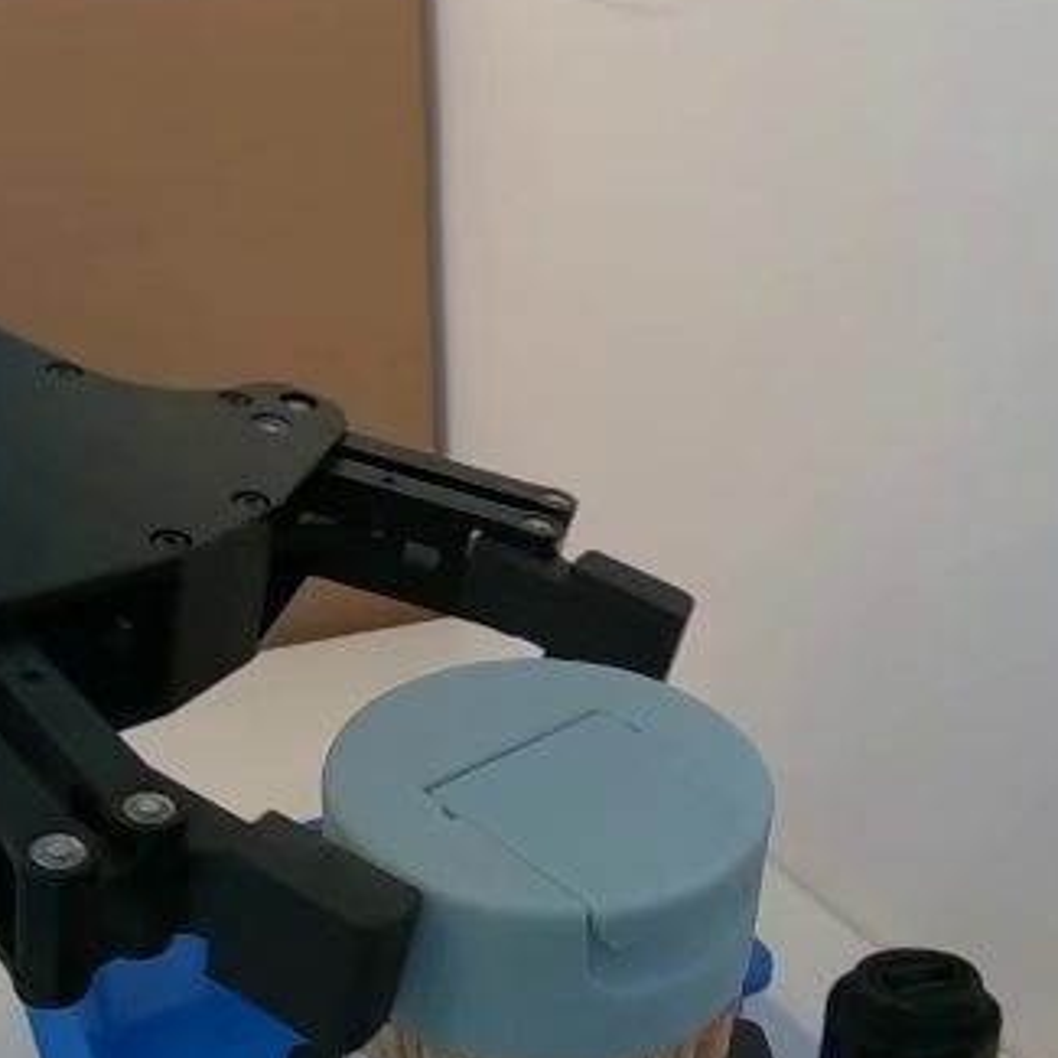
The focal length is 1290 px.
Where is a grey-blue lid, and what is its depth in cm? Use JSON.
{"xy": [571, 812], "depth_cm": 12.7}
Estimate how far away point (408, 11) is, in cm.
78.9
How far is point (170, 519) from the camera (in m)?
0.161
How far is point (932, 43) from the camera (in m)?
0.456
